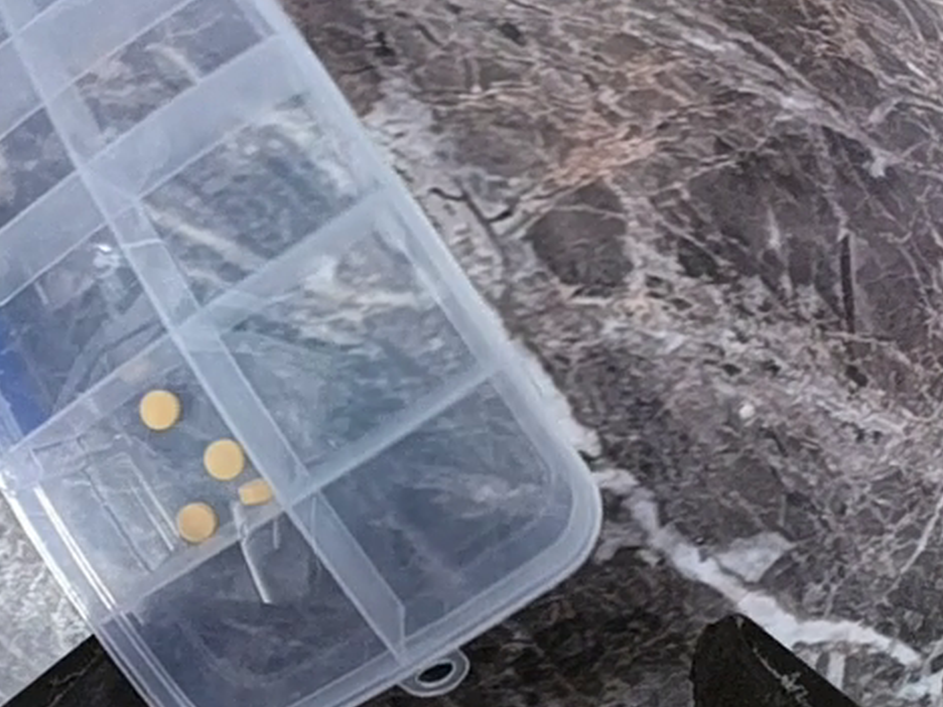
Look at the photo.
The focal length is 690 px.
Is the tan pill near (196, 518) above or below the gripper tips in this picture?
above
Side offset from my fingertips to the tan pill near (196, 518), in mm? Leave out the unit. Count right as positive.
-35
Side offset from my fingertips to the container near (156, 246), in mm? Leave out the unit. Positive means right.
-41
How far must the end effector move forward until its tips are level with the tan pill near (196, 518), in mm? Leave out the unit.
11
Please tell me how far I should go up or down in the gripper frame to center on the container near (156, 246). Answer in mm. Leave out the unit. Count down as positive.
-54
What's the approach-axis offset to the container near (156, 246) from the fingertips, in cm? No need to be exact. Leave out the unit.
3
